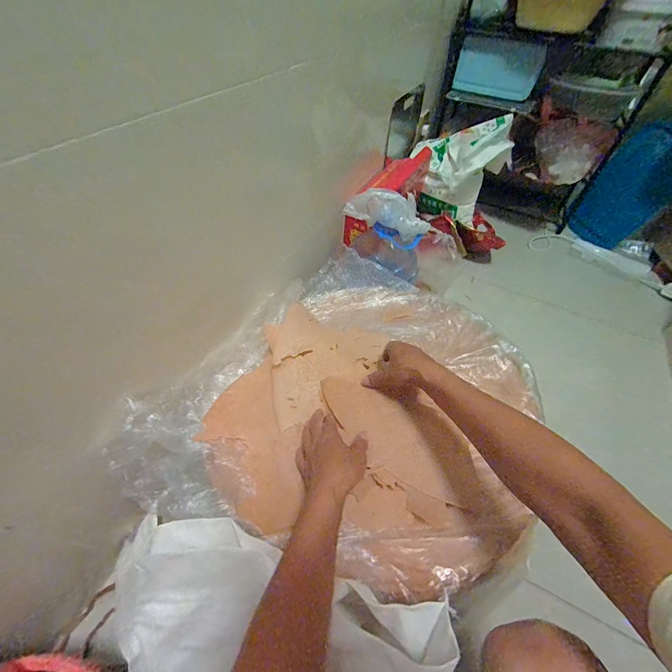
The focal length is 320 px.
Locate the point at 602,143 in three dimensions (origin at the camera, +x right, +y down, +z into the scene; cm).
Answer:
(93.5, -67.6, 112.4)

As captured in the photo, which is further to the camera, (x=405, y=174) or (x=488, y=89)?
(x=488, y=89)

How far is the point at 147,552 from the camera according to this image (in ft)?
1.03

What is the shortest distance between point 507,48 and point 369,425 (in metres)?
1.35

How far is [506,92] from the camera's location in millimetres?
1138

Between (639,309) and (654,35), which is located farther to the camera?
(639,309)

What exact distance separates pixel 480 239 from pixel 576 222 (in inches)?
28.89

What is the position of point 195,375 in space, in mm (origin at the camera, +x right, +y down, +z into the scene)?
(-235, 66, 535)

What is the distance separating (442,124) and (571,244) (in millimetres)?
729

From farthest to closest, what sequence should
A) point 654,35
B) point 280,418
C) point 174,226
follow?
point 654,35, point 174,226, point 280,418

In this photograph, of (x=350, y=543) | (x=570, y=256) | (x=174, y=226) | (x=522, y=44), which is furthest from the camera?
(x=570, y=256)

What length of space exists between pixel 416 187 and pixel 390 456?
2.888ft

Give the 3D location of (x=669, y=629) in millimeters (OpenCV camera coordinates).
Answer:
(193, 171, 186)

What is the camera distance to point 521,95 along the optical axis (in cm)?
111.0

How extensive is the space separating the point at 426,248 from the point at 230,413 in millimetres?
675

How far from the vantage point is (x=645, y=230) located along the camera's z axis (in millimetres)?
1213

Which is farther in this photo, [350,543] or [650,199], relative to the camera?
[650,199]

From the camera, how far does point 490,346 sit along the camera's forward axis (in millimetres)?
609

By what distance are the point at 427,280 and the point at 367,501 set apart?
710mm

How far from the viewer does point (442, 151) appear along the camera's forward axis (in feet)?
3.38

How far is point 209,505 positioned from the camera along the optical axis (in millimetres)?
405

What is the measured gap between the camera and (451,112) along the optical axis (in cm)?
128.6

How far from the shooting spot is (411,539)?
1.316 ft
